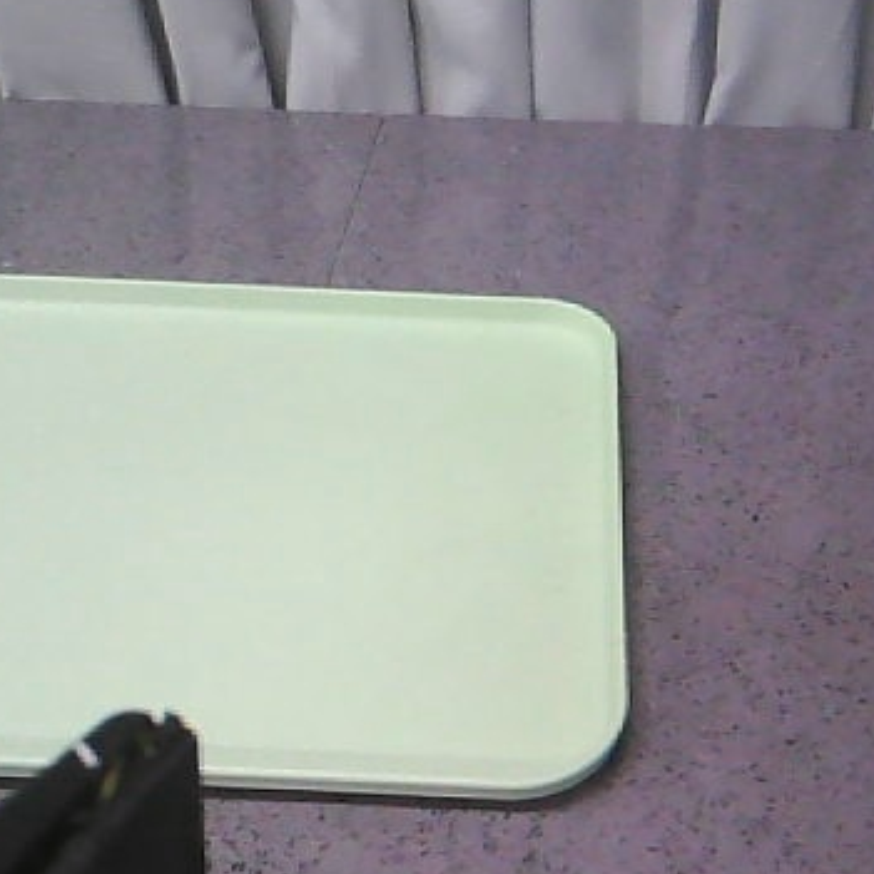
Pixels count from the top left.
how much to nudge the hand left or right for the tray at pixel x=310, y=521
Give it in mm. Number only. Positive means right.
-79

Is the gripper going to be short of the tray even after moving 700 mm in the direction it points?
no

